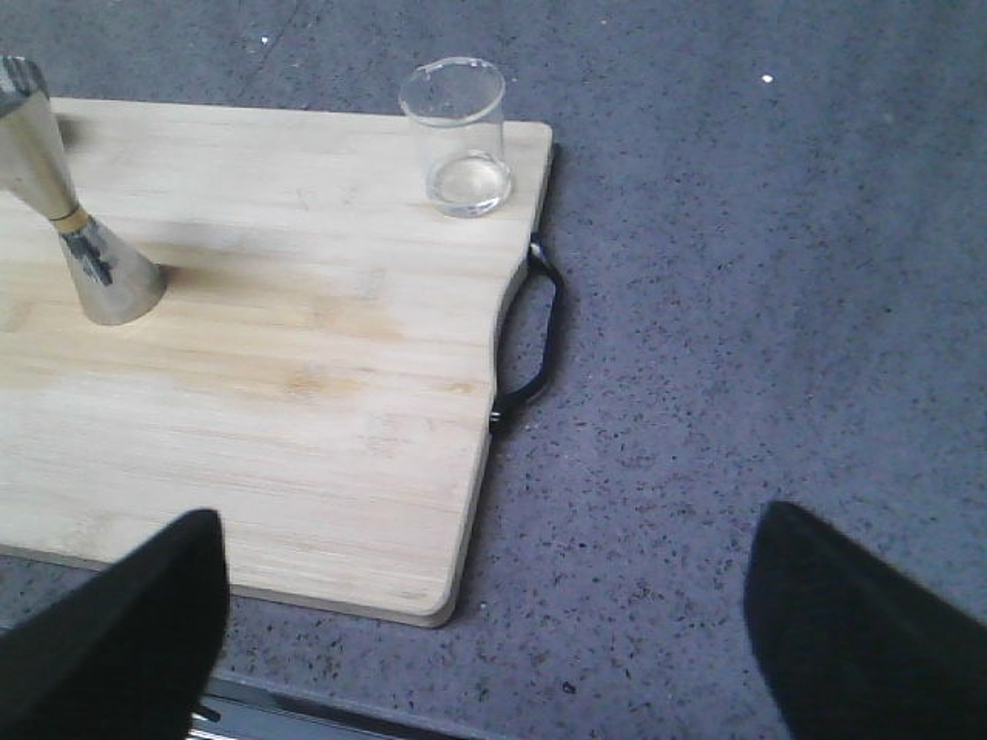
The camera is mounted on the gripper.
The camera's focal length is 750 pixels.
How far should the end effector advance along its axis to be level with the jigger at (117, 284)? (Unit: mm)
243 mm forward.
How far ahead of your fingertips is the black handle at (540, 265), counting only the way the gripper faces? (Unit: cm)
Around 26.3 cm forward.
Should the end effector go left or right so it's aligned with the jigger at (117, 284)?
It's left for the jigger at (117, 284).
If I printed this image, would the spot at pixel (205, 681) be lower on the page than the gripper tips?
Yes.
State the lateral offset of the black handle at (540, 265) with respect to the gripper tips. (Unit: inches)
Estimate: 0.9 in to the right.
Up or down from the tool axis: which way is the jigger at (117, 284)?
Go down.
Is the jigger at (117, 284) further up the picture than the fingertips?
Yes.
